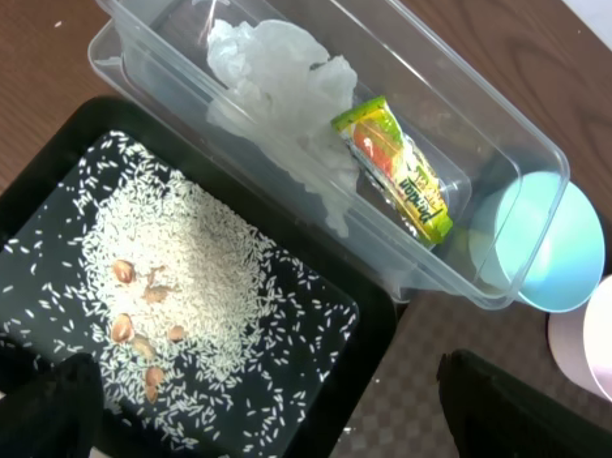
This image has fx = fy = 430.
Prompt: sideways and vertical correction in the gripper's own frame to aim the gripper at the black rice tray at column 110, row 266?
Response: 111 millimeters to the left, then 87 millimeters down

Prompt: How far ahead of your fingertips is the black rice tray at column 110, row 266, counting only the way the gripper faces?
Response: 185 millimeters

